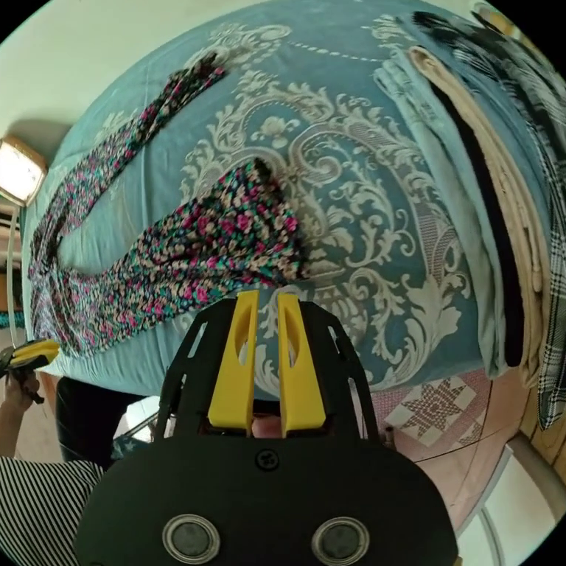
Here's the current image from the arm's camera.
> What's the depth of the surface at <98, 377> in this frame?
0.380m.
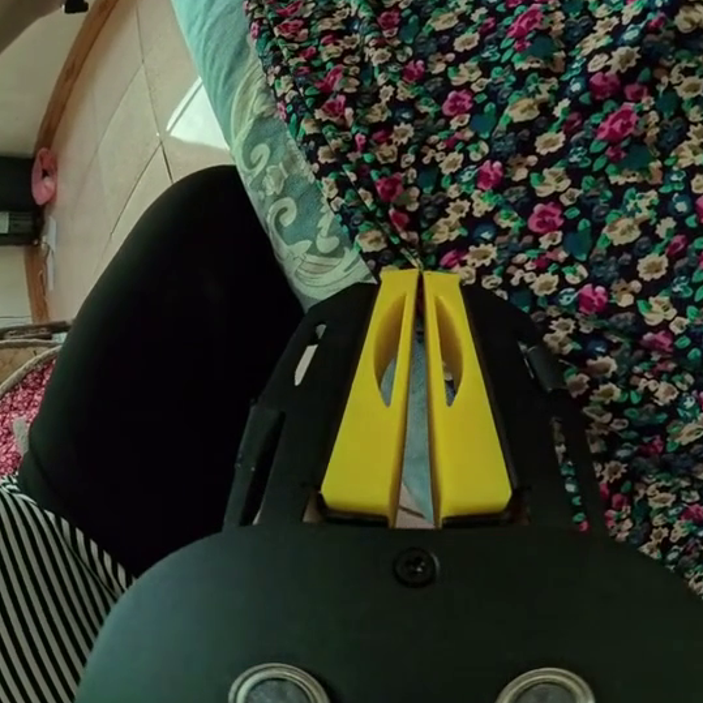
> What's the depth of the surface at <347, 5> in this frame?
0.197m.
